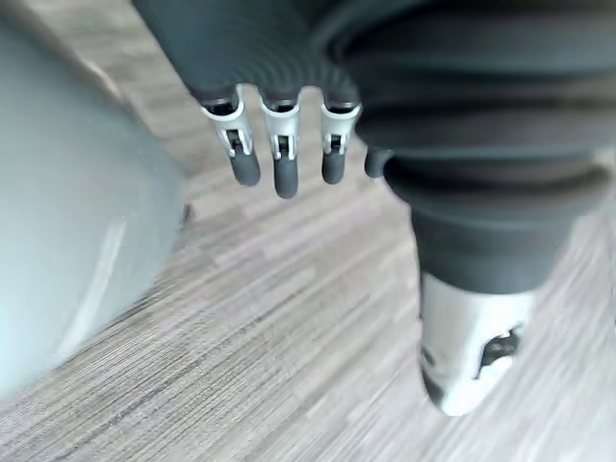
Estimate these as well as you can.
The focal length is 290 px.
Q1. What's the depth of pixel (491,399) in this frame? (in inches)
A1. About 50.0 inches.

Q2. How far from the camera would you say pixel (342,211) is? (in inches)
A2. About 30.1 inches.

Q3. closer one? pixel (483,228) / pixel (291,177)
A3. Pixel (483,228).

Q4. Find the distance between pixel (447,433) and the camera. (in inches)
A4. About 42.6 inches.

Q5. How far away from the viewer does pixel (321,229) sit? (in inches)
A5. About 28.8 inches.

Q6. Depth to pixel (430,36), please. (in inches)
A6. About 2.6 inches.

